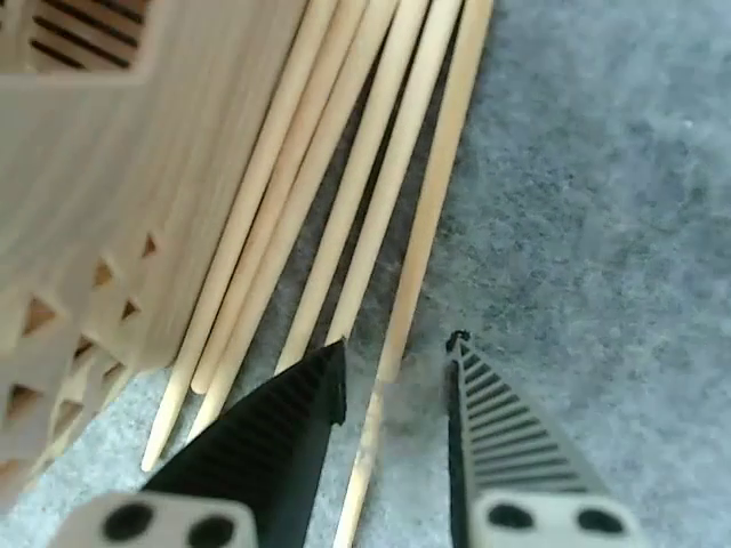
the spot at pixel (x=478, y=263) z distance from camera: 0.13 meters
the spot at pixel (x=458, y=58) z distance from camera: 0.11 meters
the spot at pixel (x=475, y=425) z distance from camera: 0.10 meters
the spot at pixel (x=536, y=426) z distance from camera: 0.10 meters
